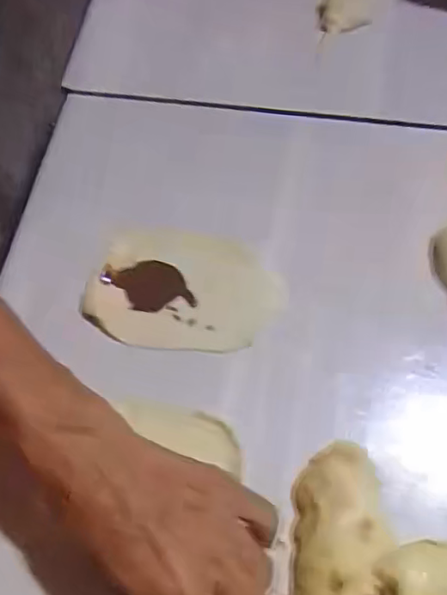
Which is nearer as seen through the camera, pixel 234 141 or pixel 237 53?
pixel 234 141

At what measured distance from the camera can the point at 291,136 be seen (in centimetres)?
54.3

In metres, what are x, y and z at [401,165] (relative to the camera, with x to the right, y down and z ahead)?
(0.163, -0.122, 0.541)

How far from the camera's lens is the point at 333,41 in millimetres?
636

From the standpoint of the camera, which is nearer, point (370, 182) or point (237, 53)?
point (370, 182)

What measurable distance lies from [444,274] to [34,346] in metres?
0.296

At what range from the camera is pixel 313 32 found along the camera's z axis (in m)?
0.626

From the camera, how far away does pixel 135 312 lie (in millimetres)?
432

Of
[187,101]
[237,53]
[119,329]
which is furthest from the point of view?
[237,53]

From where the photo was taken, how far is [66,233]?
0.671 metres

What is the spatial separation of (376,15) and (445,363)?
38.1 cm

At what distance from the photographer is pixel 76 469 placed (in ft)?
0.939

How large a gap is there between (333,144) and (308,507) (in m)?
0.330

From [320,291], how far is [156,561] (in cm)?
24.1

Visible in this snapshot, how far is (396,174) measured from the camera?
55.2 centimetres

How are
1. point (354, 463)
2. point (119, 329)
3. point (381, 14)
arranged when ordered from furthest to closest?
point (381, 14) → point (119, 329) → point (354, 463)

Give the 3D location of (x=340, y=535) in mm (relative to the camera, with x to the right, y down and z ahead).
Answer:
(67, 137, 340)

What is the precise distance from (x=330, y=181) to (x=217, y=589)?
1.328ft

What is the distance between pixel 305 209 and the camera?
1.997 feet

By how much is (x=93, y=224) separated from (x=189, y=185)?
133 mm

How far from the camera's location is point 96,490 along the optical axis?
28.3 centimetres

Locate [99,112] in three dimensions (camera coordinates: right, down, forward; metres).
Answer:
(-0.121, -0.180, 0.552)

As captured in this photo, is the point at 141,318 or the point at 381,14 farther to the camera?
the point at 381,14
